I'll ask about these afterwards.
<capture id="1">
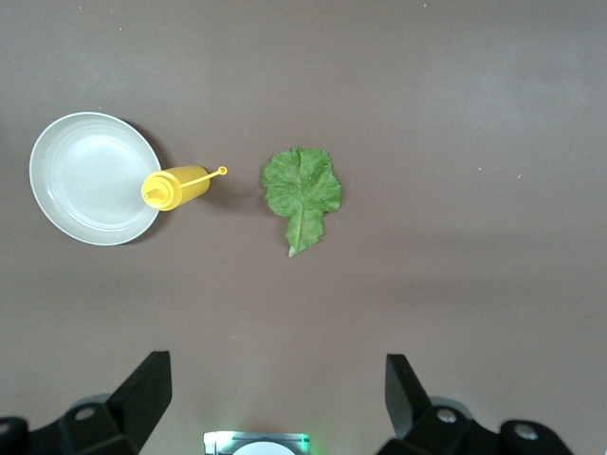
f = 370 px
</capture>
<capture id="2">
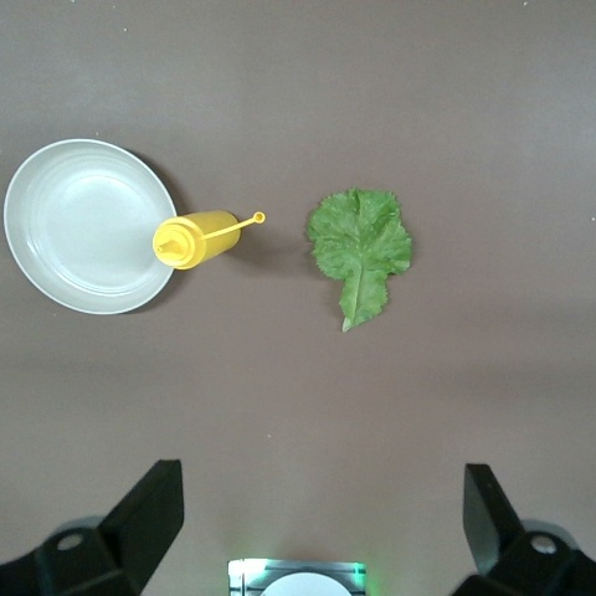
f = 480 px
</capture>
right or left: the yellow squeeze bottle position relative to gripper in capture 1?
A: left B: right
A: left
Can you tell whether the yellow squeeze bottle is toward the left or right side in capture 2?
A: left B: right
A: left
